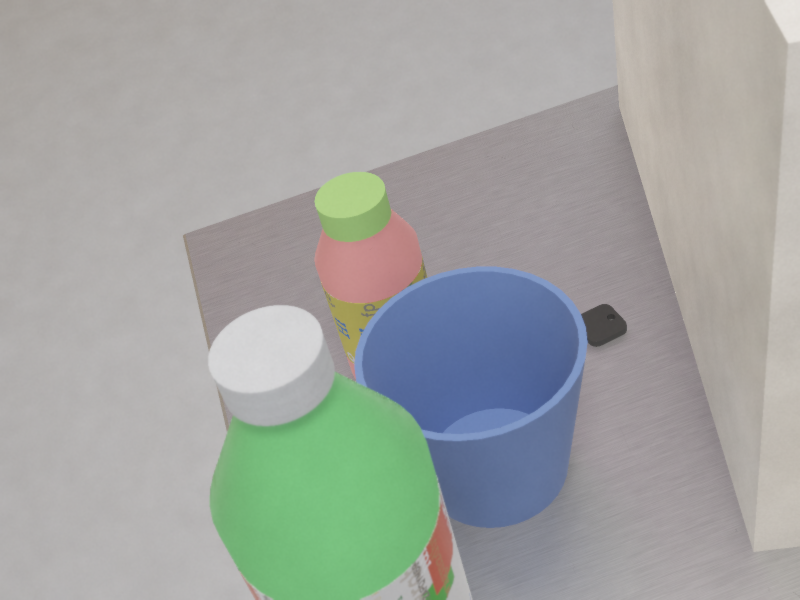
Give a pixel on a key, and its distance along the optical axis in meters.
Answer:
[603,325], 0.485 meters

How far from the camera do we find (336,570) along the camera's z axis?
10.96 inches

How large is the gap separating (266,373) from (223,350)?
0.63 inches

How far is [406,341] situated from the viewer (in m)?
0.429

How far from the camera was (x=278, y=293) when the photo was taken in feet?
1.809

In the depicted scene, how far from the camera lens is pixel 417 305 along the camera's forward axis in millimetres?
426

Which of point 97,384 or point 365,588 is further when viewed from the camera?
point 97,384

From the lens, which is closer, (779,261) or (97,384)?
(779,261)

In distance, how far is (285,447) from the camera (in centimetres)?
26.9

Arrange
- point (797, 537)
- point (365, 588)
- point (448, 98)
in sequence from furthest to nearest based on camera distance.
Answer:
point (448, 98)
point (797, 537)
point (365, 588)

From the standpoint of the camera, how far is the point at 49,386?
1760 mm

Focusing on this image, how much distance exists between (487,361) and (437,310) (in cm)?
3.5

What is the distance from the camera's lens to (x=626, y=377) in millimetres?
465

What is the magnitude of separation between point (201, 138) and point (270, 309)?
201.1 centimetres

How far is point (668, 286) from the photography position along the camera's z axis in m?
0.500

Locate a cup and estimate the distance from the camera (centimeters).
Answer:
[481, 381], 45.4 centimeters

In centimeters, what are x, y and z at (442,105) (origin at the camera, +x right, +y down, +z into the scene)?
(8.7, -39.7, 212.7)

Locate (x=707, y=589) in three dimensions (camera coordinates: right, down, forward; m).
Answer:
(0.114, 0.107, 0.386)

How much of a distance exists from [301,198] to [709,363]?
271mm
